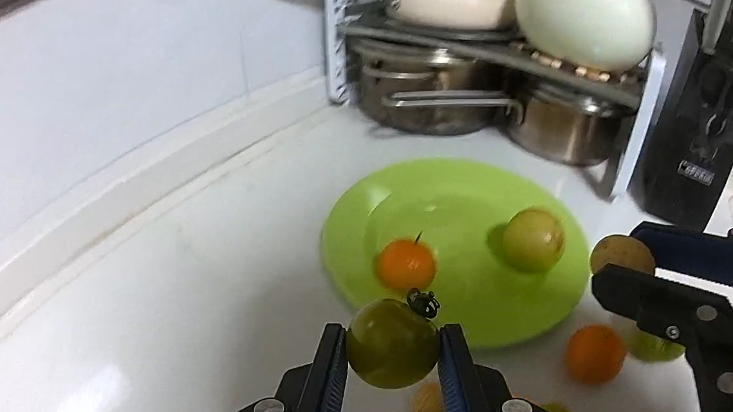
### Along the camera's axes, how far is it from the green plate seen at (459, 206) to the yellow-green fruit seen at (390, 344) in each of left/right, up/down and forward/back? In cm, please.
Left: 6.3 centimetres; down: 5.8 centimetres; back: 26.2 centimetres

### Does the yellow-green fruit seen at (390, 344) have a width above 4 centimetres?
No

